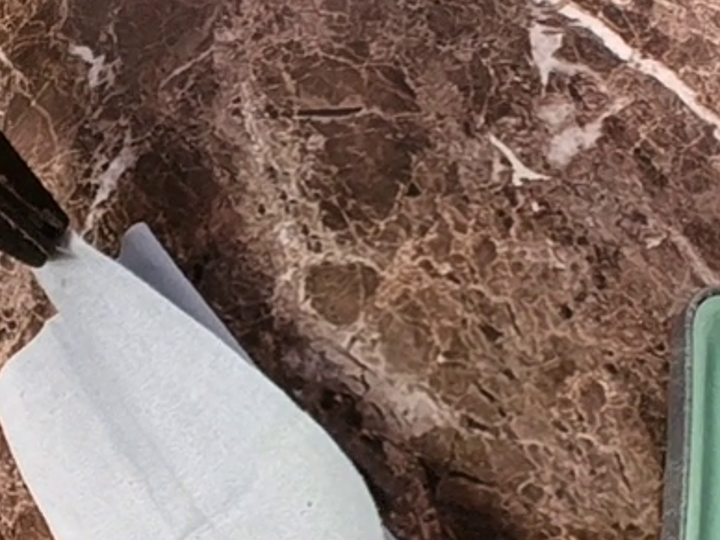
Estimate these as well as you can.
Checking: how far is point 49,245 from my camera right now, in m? 0.118m
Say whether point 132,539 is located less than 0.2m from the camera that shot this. Yes
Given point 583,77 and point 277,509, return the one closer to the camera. Point 277,509
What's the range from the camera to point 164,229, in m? 0.163m
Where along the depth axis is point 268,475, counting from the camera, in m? 0.124m
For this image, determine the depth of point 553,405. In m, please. 0.127m
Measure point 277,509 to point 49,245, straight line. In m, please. 0.071m
